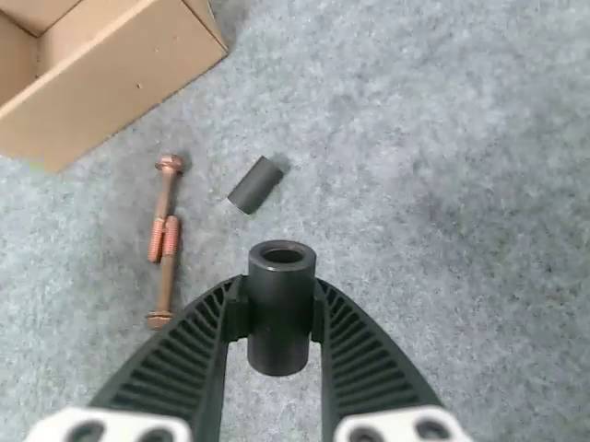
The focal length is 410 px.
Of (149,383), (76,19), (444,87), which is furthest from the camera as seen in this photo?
(76,19)

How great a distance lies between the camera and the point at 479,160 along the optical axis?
0.710 ft

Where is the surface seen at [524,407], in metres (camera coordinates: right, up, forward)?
(0.094, -0.080, 0.179)

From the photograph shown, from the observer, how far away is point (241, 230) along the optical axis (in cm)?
26.1

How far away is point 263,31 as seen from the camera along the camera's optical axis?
1.000ft

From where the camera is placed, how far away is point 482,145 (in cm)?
21.8

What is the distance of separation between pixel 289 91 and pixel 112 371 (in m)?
0.216

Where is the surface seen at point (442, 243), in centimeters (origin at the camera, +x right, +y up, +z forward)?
(7.0, -1.1, 21.2)

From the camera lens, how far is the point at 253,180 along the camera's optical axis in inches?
9.83

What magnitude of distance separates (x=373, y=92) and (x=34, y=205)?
11.46 inches

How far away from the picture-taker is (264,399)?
8.79 inches

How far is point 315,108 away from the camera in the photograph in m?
0.267

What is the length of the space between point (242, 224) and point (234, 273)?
0.031 metres

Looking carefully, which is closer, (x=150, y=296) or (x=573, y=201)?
(x=573, y=201)

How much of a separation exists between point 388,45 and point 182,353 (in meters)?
0.230

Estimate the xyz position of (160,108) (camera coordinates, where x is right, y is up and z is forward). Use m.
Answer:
(-0.111, 0.088, 0.323)

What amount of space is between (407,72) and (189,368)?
0.712 ft

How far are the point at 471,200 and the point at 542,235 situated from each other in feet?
0.117

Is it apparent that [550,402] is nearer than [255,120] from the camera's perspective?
Yes

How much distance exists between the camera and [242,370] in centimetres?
23.3

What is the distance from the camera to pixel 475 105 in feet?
0.742

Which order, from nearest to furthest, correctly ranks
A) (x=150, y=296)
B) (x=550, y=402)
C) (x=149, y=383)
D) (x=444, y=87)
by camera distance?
1. (x=149, y=383)
2. (x=550, y=402)
3. (x=444, y=87)
4. (x=150, y=296)

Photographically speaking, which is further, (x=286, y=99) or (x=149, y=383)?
(x=286, y=99)
